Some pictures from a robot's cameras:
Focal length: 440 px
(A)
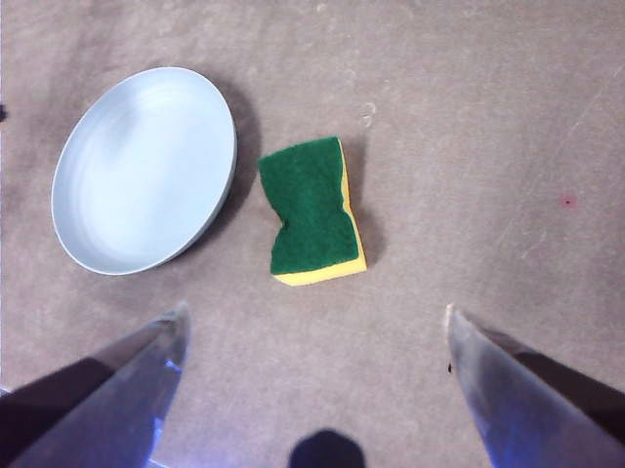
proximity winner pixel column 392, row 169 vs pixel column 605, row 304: pixel column 605, row 304
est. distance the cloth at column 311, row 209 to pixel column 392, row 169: 7.4 centimetres
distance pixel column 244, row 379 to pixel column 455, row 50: 30.6 centimetres
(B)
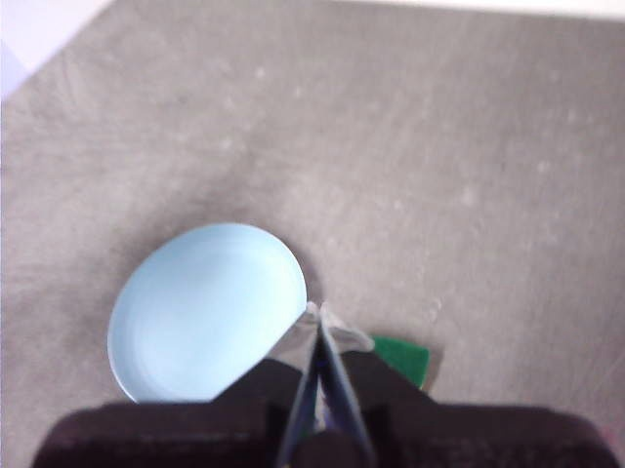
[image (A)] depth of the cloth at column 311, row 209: 31.9 centimetres
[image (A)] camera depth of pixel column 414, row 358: 30.0 centimetres
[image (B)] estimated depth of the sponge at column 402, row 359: 36.3 centimetres
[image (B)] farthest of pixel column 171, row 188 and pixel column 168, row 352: pixel column 171, row 188
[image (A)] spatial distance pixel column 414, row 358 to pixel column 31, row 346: 35.9 centimetres
